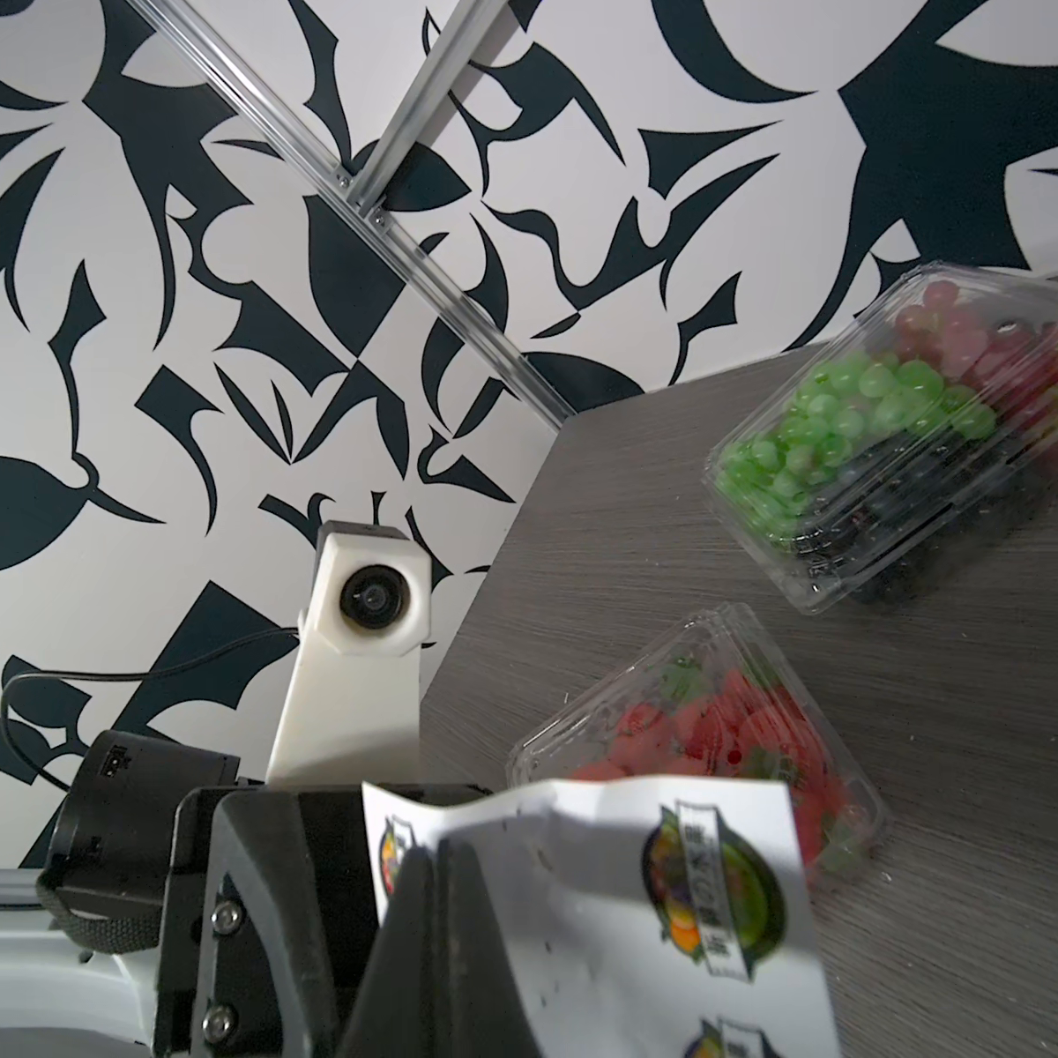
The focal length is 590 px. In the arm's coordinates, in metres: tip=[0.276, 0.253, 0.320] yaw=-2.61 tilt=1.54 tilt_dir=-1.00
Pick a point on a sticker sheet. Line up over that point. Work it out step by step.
Sticker sheet: at (648, 894)
Spot straight below the gripper: (448, 872)
Gap right in the picture: about 0.028 m
Gap up in the picture: about -0.012 m
Picture right, in the arm's axes = (cos(yaw), sin(yaw)) = (cos(-2.61), sin(-2.61)) = (-0.862, -0.507)
Picture up, in the arm's axes = (-sin(yaw), cos(yaw)) = (0.507, -0.862)
Move = gap right * picture right + gap up * picture up = 0.028 * (-0.862, -0.507) + (-0.012) * (0.507, -0.862) = (-0.030, -0.004) m
Target = tip + move = (0.276, 0.253) + (-0.030, -0.004) = (0.246, 0.249) m
Distance to move = sqrt((-0.030)^2 + (-0.004)^2) = 0.030 m
Lined up before the move (within 0.02 m)? 0.030 >= 0.02, so no
